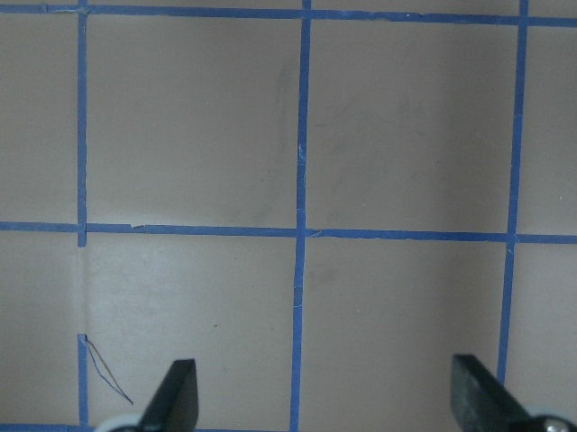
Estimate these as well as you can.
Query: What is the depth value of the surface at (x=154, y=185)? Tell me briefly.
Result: The camera sees the surface at (x=154, y=185) at a depth of 47.0 cm.
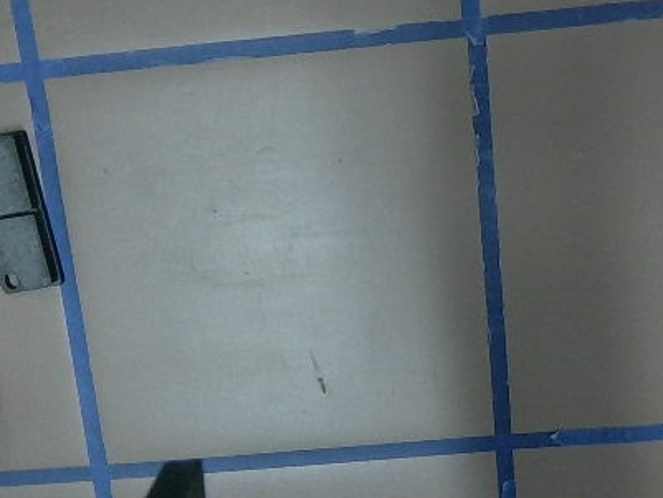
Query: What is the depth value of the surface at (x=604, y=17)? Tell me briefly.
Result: The camera sees the surface at (x=604, y=17) at a depth of 39.1 cm.
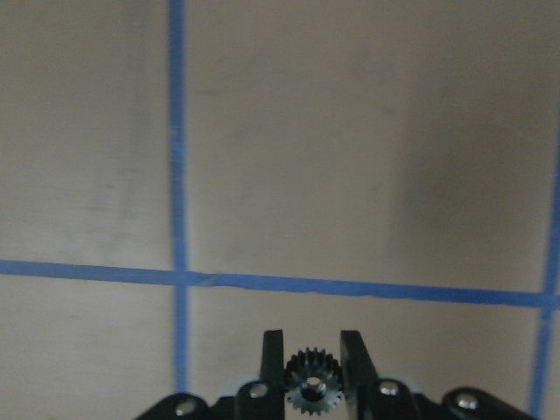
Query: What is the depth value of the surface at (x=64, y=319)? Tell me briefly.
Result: The camera sees the surface at (x=64, y=319) at a depth of 27.8 cm.
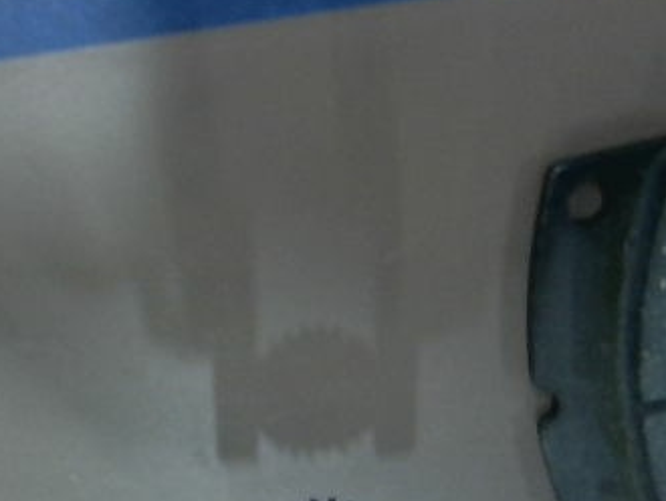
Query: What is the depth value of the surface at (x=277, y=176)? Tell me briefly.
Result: The camera sees the surface at (x=277, y=176) at a depth of 15.3 cm.
